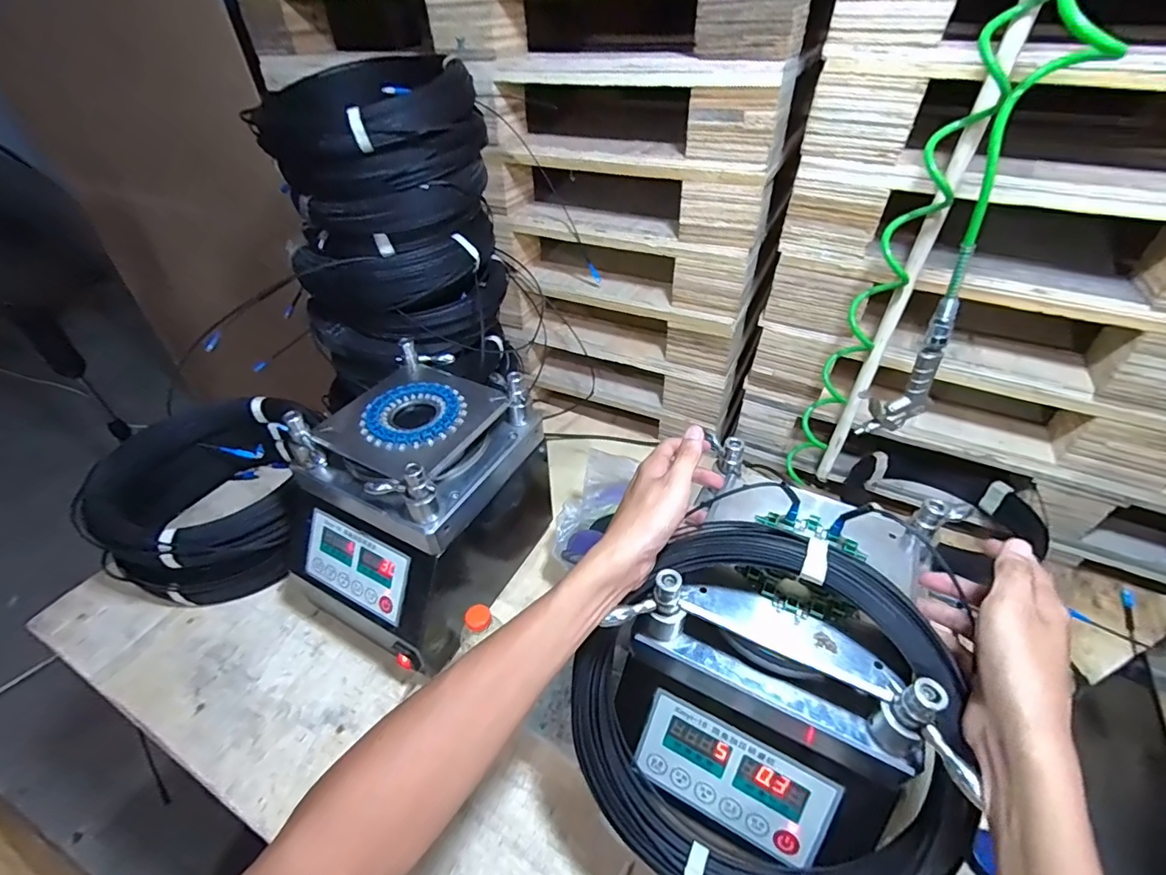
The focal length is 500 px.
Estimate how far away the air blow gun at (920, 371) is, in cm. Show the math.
Edges: (959, 299), (857, 434)
Actual size: about 19.9 cm
Size in pixels = sqrt((959 - 857)^2 + (434 - 299)^2) = 169 px
Depth = focal length * actual size / size in pixels = 500 * 19.9 / 169 = 58.9 cm
